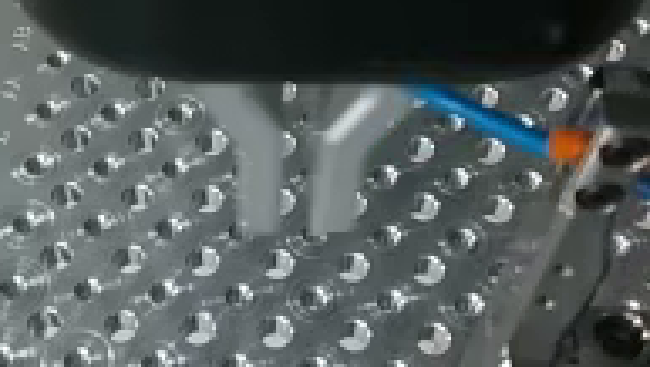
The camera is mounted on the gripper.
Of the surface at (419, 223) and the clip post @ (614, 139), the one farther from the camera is the surface at (419, 223).
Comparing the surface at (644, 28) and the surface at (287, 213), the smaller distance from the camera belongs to the surface at (287, 213).
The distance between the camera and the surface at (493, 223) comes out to 29 centimetres.
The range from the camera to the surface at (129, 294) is 27 centimetres.
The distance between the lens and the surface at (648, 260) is 28 centimetres.
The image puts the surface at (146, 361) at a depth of 26 centimetres.
